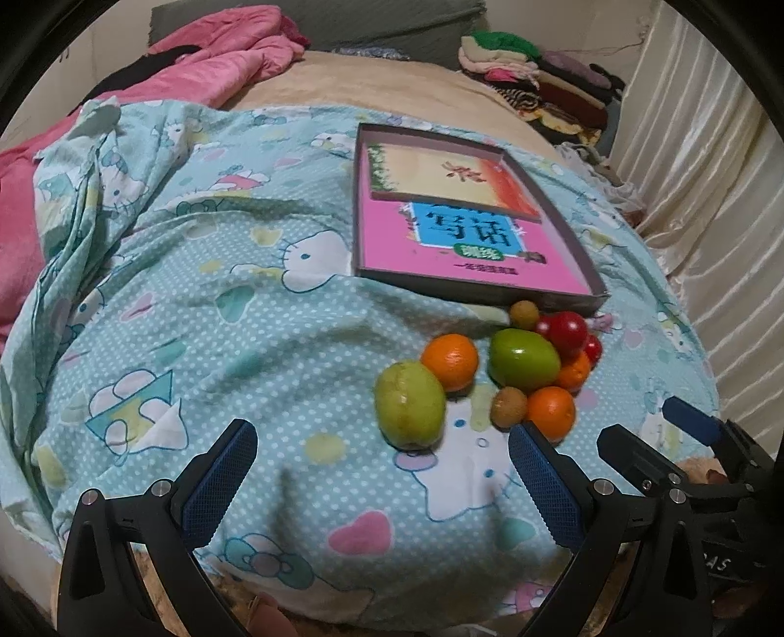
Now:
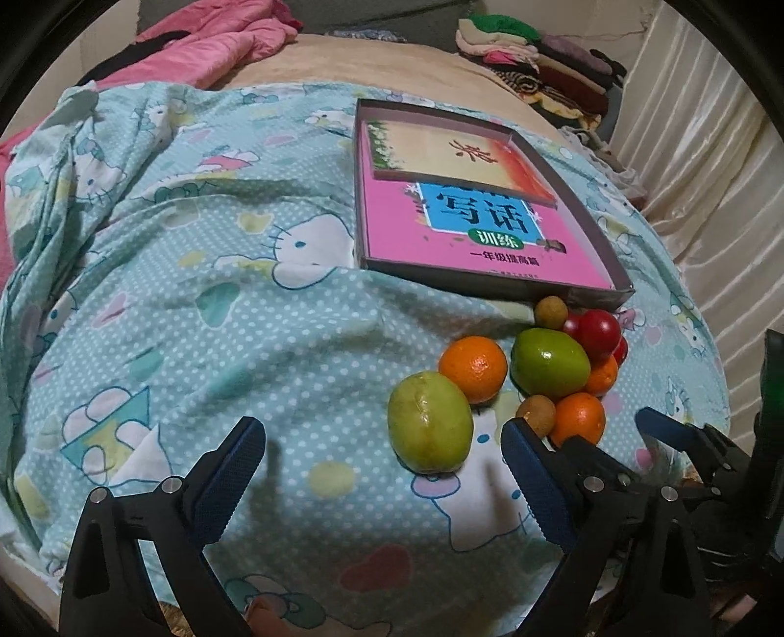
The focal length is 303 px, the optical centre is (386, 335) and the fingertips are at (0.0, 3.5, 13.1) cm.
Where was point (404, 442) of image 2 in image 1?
[386, 418]
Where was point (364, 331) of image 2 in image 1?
[356, 326]
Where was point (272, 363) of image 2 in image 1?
[280, 349]
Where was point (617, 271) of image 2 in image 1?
[593, 279]
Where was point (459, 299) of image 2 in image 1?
[438, 302]
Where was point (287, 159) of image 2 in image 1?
[294, 181]
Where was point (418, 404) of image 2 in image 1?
[397, 384]
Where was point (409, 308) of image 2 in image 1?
[395, 309]
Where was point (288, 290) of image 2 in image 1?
[295, 293]
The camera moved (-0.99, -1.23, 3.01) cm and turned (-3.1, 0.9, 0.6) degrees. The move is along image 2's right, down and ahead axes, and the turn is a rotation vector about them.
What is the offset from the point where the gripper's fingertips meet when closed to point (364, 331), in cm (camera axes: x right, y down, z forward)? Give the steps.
In image 1: (356, 326)
Lens distortion: small
Without the rotation = (356, 326) rotated by (3.1, -0.9, -0.6) degrees = (351, 310)
Disparity in y = 310 - 331 = -21 px
Pixels from centre = 310 - 335 = -25 px
Depth = (focal length · move down - pixels from centre · move ahead) / disparity = (303 · (-1.23) - (-25) · 3.01) / (-21) = (-372.69 - (-75.25)) / (-21) = -297.44 / (-21) = 14.2 cm
Right of the camera = (x - centre x) · depth / focal length = (364 - 386) · 14.2 / 303 = -1.0 cm
Down from the camera = (y - centre y) · depth / focal length = (331 - 335) · 14.2 / 303 = -0.2 cm
Offset = (right, down, depth) - fingertips = (-1.0, -0.2, 14.2) - (0.0, 3.5, 13.1) = (-1.0, -3.7, 1.1) cm
Would the fingertips close on that exact spot? no
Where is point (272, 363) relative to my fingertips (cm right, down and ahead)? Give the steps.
In image 1: (280, 349)
Lens distortion: small
Without the rotation = (280, 349) rotated by (3.1, -0.9, -0.6) degrees = (275, 334)
Disparity in y = 334 - 363 = -29 px
Pixels from centre = 334 - 335 = -1 px
Depth = (focal length · move down - pixels from centre · move ahead) / disparity = (303 · (-1.23) - (-1) · 3.01) / (-29) = (-372.69 - (-3.01)) / (-29) = -369.68 / (-29) = 12.7 cm
Right of the camera ≈ -5.0 cm
Down from the camera ≈ 1.2 cm
Offset = (right, down, depth) - fingertips = (-5.0, 1.2, 12.7) - (0.0, 3.5, 13.1) = (-5.0, -2.3, -0.4) cm
Would the fingertips close on that exact spot? no
